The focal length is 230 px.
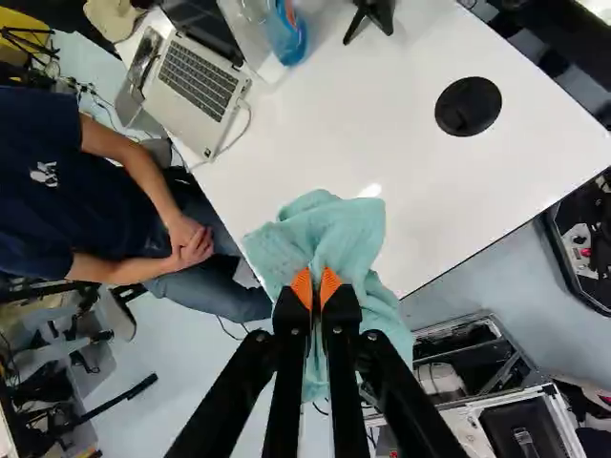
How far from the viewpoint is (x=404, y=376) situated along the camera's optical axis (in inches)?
4.00

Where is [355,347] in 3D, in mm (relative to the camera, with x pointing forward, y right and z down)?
(120, 22, 58)

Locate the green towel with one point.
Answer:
(336, 227)

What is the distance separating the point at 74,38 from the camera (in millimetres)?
2298

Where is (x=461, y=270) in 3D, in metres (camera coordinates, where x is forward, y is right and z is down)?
(1.048, 0.677, 0.151)

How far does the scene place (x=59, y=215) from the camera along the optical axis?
1.931 feet

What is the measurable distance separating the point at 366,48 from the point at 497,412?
871mm

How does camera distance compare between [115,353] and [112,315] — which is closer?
[112,315]

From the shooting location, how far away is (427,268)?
384 millimetres

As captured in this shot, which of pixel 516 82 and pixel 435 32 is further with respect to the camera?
pixel 435 32

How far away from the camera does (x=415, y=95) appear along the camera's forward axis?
0.38 meters

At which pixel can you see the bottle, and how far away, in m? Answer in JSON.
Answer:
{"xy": [287, 40], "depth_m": 0.410}

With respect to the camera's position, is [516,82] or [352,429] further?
[516,82]

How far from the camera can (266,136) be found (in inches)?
19.79

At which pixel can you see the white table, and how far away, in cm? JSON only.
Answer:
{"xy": [420, 191], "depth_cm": 38.3}

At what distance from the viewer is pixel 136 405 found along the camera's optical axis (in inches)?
84.31

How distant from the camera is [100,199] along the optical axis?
2.202 feet

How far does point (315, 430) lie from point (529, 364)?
130.8 cm

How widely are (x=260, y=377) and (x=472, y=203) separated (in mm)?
382

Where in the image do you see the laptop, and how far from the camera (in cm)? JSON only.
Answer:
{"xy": [196, 84], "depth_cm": 56.0}

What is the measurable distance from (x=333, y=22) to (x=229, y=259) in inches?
33.22
